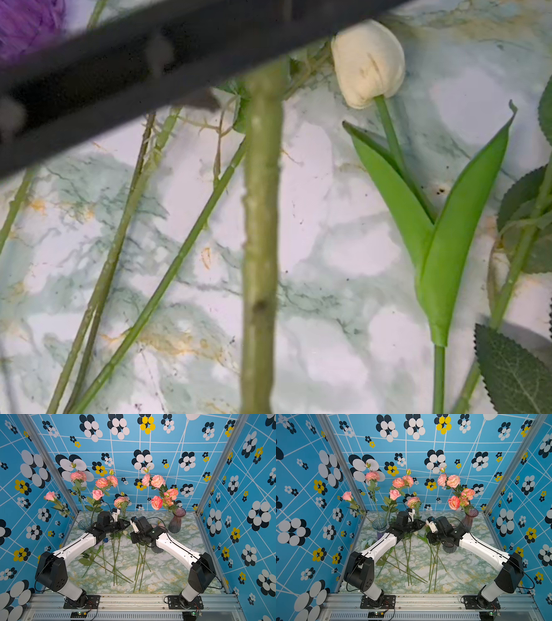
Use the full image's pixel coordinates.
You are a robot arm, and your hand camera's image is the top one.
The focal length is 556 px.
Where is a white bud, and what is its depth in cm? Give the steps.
Position in the image: (370, 62)
Edge pixels: (336, 77), (402, 47)
Span in the image = √((402 - 336)² + (77 - 47)²) = 72 px
True span ≈ 3.7 cm
Depth = focal length × true span / span in the image = 556 × 3.7 / 72 = 28.6 cm
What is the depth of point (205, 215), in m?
0.319
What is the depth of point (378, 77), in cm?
29.2
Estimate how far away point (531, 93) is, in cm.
29.7
